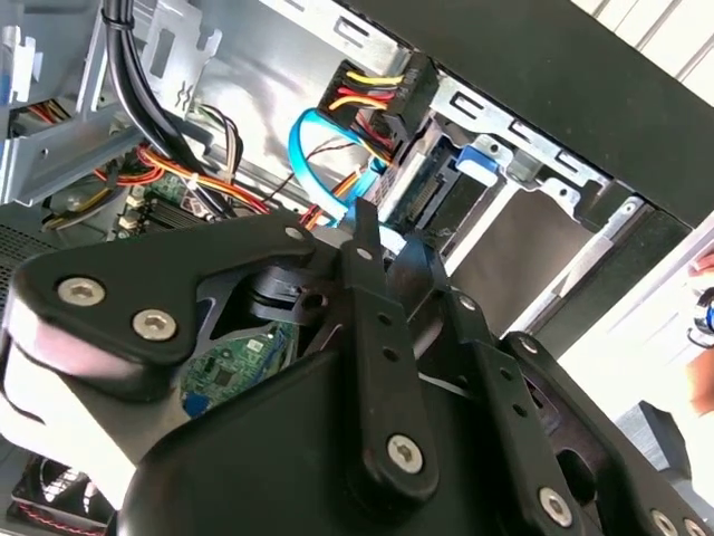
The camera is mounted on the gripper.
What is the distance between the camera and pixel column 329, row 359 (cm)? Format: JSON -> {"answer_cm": 8.5}
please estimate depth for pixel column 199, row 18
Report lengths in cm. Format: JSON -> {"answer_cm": 24.2}
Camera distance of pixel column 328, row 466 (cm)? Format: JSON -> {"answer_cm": 6.4}
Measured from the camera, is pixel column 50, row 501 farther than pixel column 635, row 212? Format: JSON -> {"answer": true}
